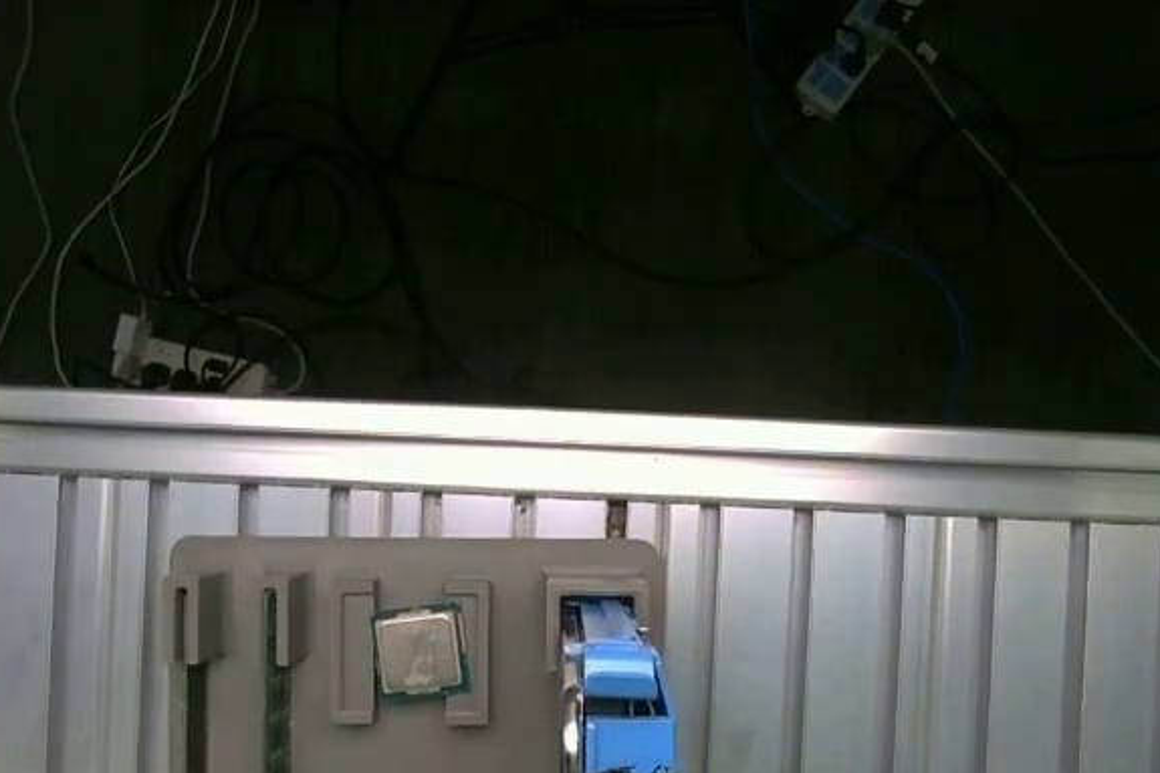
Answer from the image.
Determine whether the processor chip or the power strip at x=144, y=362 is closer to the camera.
The nearer one is the processor chip.
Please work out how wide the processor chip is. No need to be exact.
Something like 3 cm.
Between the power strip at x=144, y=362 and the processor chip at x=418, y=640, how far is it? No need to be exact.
Roughly 101 cm in a straight line.
